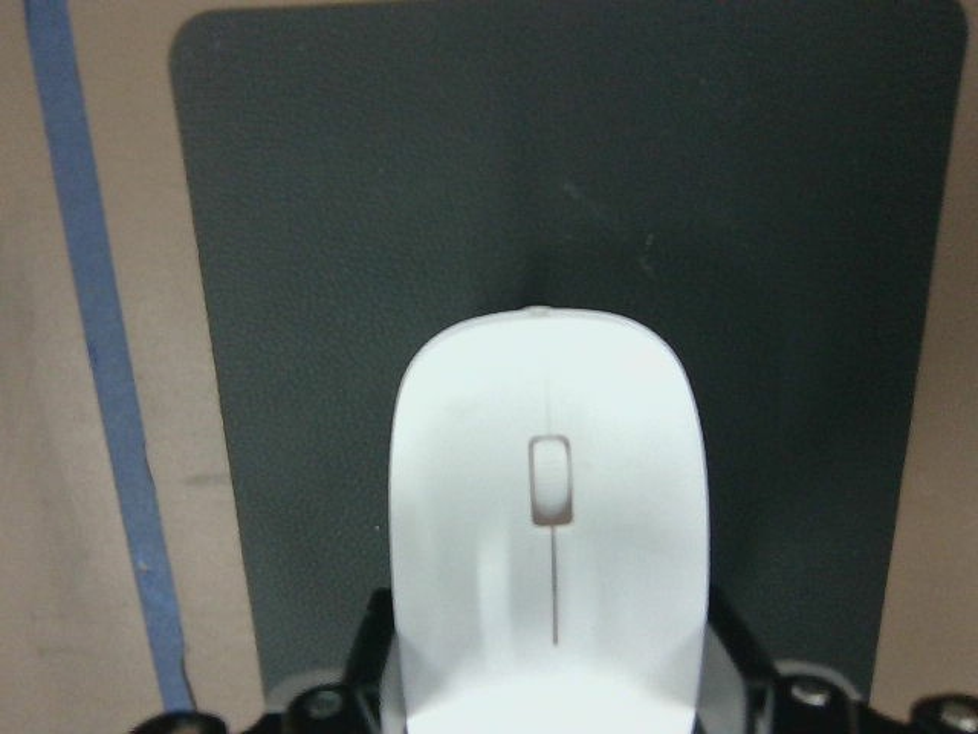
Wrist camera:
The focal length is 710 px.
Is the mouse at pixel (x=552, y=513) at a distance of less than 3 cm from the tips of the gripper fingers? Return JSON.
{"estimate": false}
